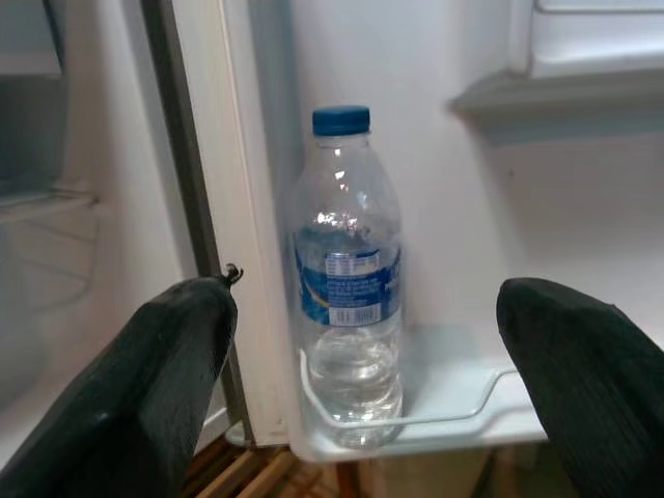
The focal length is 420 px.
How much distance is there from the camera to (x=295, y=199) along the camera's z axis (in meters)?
0.236

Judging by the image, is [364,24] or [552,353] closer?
[552,353]

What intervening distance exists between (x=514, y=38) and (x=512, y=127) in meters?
0.055

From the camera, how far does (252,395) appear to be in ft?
1.144

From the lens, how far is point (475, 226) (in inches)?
11.63

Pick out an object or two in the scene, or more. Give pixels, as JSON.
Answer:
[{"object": "wire rail", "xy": [416, 420]}]

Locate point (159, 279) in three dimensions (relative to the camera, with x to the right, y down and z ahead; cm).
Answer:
(-16.3, 2.9, 39.0)

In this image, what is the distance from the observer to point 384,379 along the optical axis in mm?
267

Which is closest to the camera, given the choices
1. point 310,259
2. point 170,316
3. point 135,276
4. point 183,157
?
point 170,316

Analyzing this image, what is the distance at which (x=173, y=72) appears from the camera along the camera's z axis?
0.269 m

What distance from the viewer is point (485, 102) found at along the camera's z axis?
0.864 feet

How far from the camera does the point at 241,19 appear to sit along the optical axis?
0.714 ft

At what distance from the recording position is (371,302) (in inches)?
9.04

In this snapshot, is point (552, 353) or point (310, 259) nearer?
point (552, 353)

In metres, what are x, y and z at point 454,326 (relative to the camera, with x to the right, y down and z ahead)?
(0.090, 0.059, 0.317)

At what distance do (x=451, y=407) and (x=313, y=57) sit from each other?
9.35 inches

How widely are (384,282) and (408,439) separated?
0.115 meters

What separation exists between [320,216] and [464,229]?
0.121 m
